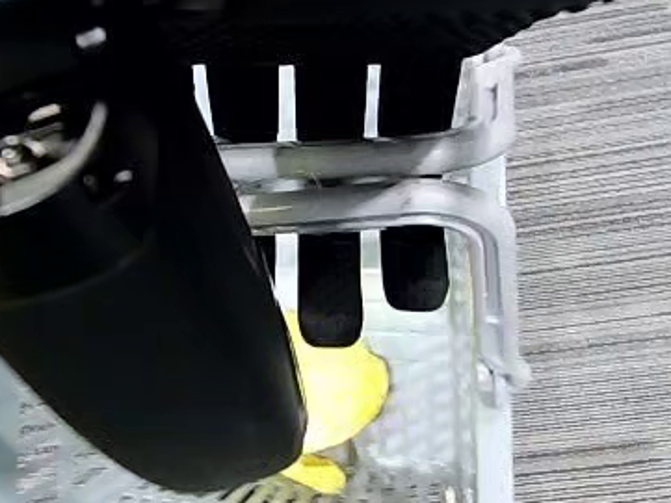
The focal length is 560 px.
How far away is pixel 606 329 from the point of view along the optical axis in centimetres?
61.8

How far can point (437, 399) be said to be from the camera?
0.478m

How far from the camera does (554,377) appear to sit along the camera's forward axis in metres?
0.604

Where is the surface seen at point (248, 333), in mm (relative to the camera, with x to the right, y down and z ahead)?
(-12, 11, 78)

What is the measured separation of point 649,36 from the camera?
73.6 cm

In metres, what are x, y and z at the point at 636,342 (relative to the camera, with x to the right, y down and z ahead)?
(0.308, 0.093, 0.612)

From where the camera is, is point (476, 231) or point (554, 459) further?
point (554, 459)

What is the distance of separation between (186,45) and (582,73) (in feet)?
2.504

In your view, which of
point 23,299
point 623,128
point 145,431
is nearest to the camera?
point 23,299

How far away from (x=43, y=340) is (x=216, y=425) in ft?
0.106

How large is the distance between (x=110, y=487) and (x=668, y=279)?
58.1 centimetres

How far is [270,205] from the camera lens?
0.105 metres

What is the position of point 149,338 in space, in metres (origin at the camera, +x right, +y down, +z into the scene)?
(-0.023, 0.011, 0.068)

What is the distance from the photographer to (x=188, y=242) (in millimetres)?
63

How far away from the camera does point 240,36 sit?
62 mm

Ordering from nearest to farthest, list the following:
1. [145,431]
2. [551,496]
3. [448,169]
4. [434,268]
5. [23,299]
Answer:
[23,299], [145,431], [448,169], [434,268], [551,496]

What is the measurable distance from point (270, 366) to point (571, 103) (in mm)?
720

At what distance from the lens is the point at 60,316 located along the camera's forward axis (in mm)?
61

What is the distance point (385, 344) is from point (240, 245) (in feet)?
1.423

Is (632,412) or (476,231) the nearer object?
(476,231)

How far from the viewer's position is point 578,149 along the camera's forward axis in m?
0.689

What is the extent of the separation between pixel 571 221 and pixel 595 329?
0.403ft

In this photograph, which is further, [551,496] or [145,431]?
[551,496]
